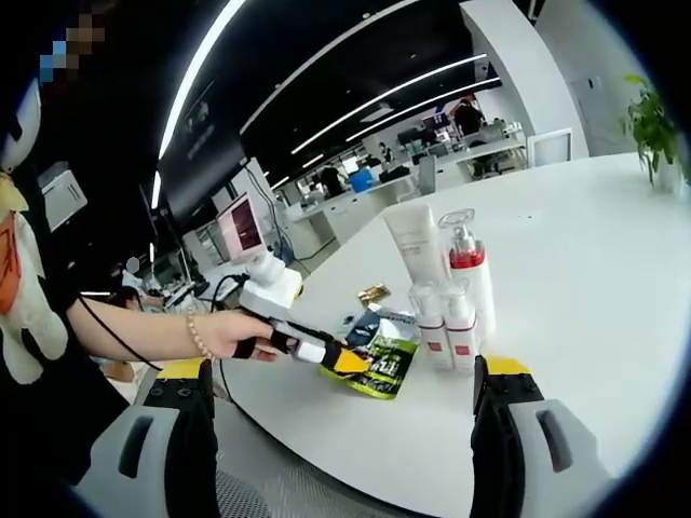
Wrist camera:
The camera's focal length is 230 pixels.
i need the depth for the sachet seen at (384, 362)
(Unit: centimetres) 29.6 centimetres.
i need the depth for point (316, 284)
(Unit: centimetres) 71.1 centimetres.
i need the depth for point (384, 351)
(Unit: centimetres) 31.4 centimetres.
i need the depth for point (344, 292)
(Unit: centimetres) 56.8 centimetres.
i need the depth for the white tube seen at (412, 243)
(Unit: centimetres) 24.2 centimetres.
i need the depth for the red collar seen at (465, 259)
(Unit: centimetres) 20.4 centimetres.
